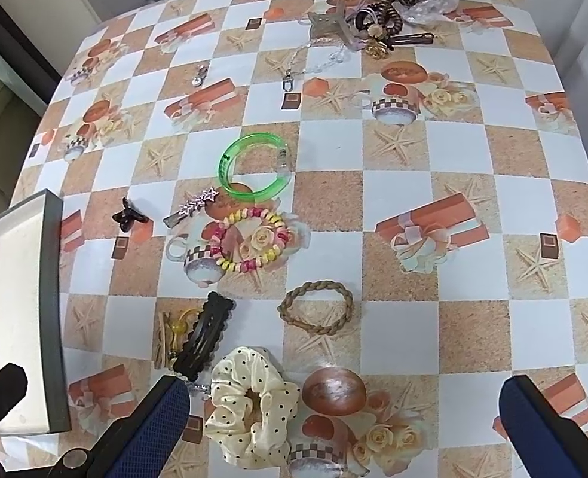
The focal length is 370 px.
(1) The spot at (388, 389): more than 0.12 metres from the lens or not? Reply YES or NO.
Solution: YES
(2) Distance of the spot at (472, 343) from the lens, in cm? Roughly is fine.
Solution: Depth: 28 centimetres.
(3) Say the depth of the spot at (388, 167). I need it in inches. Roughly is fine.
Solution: Approximately 14 inches.
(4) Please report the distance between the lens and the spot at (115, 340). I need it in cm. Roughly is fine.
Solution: Close to 34 centimetres.
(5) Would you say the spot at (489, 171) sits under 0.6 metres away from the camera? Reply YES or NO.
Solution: YES
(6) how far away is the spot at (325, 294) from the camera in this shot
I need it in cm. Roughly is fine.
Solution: 32 centimetres or so.
